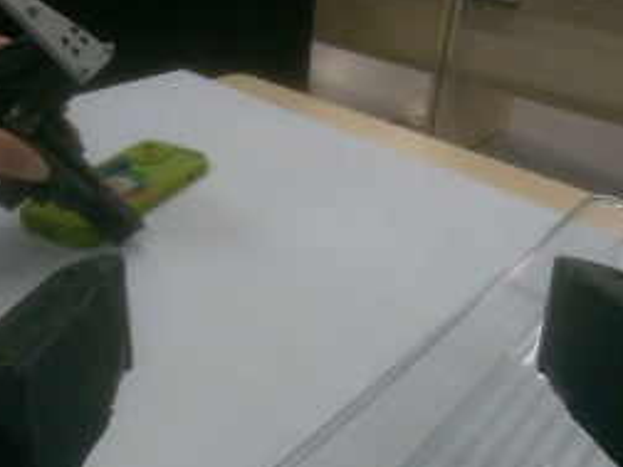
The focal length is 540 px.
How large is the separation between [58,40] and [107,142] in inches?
9.62

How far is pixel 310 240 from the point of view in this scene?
1.267ft

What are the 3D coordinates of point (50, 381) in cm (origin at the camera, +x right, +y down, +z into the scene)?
(-3.2, 1.8, 6.5)

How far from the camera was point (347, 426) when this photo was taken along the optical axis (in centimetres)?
25.2

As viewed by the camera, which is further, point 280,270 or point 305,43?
point 305,43

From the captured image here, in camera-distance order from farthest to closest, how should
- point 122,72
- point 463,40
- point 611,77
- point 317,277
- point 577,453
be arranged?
point 463,40 > point 611,77 > point 122,72 > point 317,277 > point 577,453

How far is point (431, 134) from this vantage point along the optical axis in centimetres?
193.5

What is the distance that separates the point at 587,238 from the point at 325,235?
0.168 meters

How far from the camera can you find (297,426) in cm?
25.1

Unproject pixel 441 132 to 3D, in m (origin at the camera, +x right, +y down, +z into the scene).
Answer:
(0.454, -0.356, 1.928)

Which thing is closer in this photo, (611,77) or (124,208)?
(124,208)

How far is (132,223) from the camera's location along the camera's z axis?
35.4 cm

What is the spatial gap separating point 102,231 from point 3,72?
114 mm

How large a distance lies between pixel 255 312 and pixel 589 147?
2231mm

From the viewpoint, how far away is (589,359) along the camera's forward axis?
90mm

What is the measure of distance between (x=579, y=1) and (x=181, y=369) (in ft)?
5.188

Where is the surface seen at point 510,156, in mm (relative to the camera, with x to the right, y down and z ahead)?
(756, -291, 2094)

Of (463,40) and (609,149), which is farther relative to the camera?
(609,149)

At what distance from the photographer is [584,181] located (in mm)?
1947

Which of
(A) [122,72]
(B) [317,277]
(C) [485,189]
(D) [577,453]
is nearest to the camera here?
(D) [577,453]

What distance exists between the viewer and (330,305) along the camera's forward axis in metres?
0.327

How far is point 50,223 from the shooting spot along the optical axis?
0.368m
